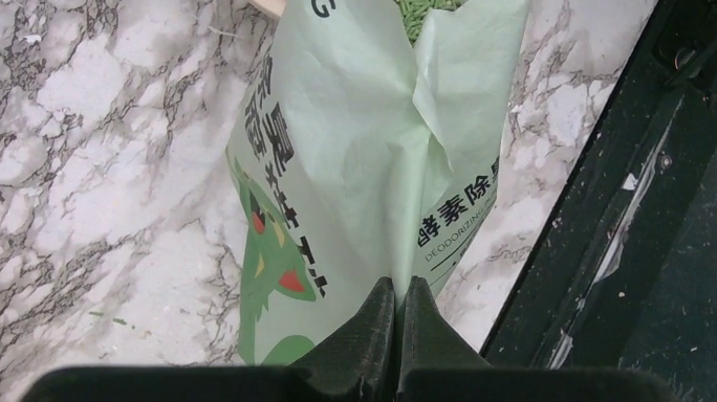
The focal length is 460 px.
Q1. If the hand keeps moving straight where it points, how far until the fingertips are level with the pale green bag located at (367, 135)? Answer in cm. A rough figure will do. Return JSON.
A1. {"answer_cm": 4}

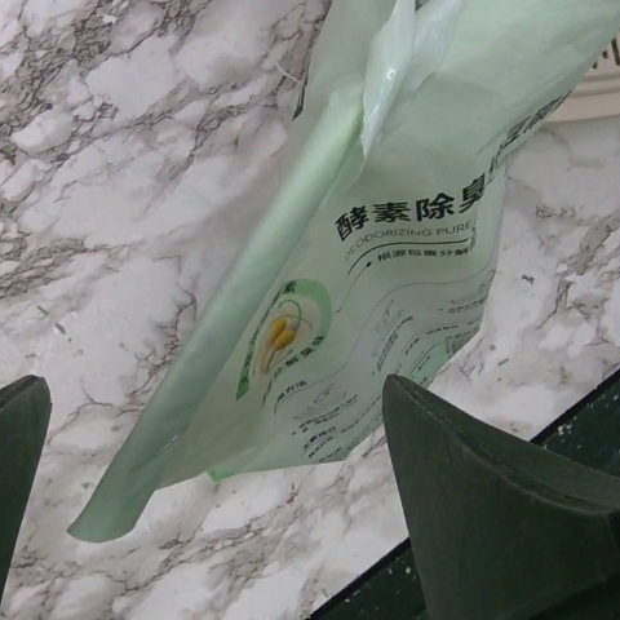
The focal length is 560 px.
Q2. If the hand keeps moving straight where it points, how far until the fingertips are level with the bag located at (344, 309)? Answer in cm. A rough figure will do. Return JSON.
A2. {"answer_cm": 5}

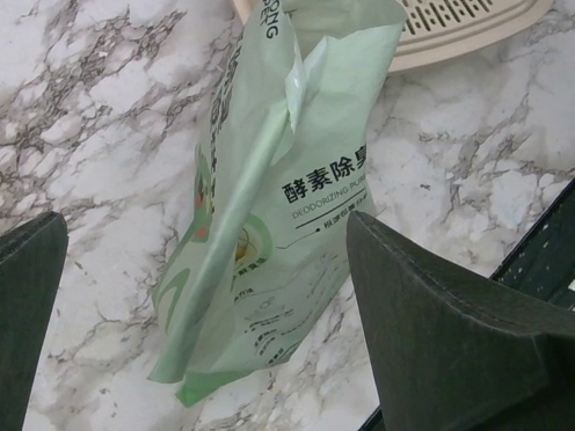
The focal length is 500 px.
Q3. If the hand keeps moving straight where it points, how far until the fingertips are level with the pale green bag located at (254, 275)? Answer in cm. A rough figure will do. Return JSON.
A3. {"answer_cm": 4}

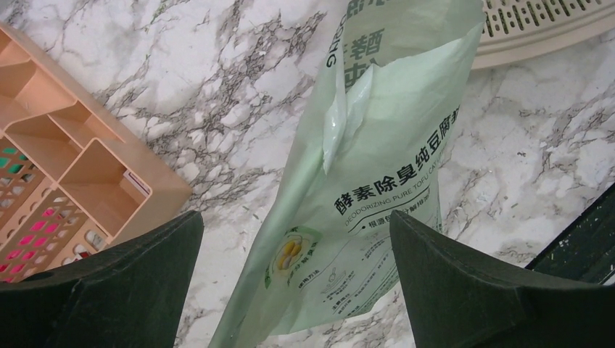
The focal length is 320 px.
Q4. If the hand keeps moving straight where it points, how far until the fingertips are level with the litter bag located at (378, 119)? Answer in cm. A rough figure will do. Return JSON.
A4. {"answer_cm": 4}

